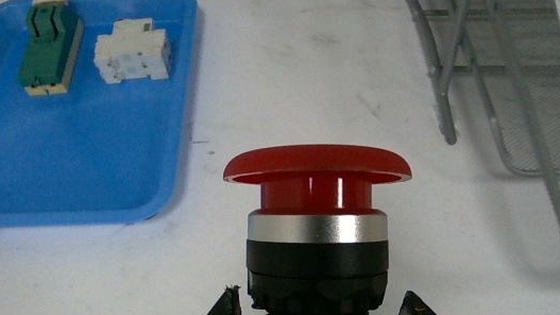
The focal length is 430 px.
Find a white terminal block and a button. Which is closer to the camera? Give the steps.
White terminal block: pixel (133, 51), depth ≈ 48.0 cm
Button: pixel (317, 248), depth ≈ 7.6 cm
Depths: 7.6 < 48.0
Closer to the camera: button
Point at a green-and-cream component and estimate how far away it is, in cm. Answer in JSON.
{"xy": [46, 40], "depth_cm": 51.2}
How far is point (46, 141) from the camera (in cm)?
46.8
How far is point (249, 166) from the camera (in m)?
0.079
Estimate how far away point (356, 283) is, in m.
0.077
